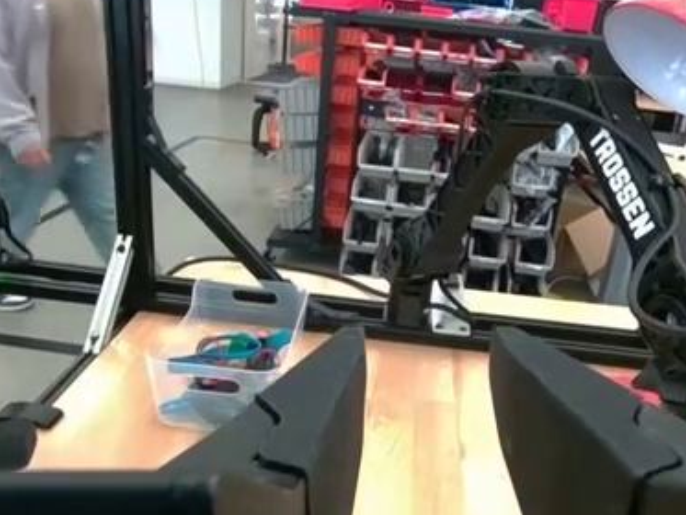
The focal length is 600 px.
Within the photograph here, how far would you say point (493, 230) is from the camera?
7.678ft

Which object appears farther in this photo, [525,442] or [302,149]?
[302,149]

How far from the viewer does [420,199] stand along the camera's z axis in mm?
2404

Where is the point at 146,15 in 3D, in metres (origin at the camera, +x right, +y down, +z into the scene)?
(-0.218, -0.268, 0.662)

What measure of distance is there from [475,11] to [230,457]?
2390mm

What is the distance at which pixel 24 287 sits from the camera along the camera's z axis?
822mm

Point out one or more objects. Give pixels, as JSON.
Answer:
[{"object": "bin", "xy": [227, 355]}, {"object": "person", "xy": [43, 50]}]

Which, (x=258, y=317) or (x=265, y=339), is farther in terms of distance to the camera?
(x=258, y=317)

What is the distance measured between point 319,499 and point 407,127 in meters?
2.318

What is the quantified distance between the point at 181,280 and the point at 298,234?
2.053 metres

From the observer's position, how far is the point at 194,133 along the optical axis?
185.14 inches

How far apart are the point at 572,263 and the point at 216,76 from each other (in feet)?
12.393

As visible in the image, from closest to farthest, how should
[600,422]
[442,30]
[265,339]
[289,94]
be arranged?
[600,422]
[265,339]
[442,30]
[289,94]

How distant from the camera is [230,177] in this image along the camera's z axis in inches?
154.83

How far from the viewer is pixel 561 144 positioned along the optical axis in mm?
2134

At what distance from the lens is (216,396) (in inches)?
22.94

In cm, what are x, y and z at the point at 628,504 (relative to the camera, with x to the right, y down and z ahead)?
(2.9, 2.5, 6.0)

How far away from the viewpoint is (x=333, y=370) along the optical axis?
85mm
